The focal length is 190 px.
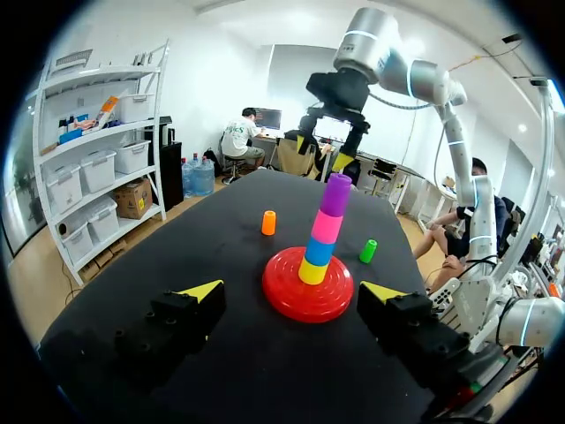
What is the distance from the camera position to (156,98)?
3.304 ft

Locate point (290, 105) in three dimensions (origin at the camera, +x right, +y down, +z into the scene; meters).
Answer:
(-0.003, -2.155, 3.181)

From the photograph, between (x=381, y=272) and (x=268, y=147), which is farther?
(x=268, y=147)

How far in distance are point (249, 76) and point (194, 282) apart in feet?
12.397

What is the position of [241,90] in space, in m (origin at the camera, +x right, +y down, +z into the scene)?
(-0.906, -2.292, 2.755)

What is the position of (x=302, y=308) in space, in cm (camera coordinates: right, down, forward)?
(1.8, 14.4, 26.4)

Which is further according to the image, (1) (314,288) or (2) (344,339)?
(1) (314,288)

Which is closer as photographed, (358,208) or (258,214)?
(258,214)

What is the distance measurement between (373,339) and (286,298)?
0.553 ft

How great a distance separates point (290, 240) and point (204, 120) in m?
2.639

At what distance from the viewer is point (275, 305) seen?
10.88 inches

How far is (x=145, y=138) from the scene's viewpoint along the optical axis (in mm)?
1296

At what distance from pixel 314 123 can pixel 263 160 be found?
2.588 m

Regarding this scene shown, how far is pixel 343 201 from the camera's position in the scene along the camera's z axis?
24.5cm

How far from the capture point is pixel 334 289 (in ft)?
0.999

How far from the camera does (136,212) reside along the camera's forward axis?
1.165 metres

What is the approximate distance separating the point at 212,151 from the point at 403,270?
9.562 feet

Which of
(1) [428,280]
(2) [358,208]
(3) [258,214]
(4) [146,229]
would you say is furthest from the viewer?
(1) [428,280]

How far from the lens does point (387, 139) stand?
114.80 inches

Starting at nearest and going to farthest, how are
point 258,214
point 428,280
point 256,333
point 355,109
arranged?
point 256,333
point 355,109
point 258,214
point 428,280

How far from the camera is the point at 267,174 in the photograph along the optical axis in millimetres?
901

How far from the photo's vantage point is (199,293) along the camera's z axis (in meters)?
0.083

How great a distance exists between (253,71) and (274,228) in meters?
3.749
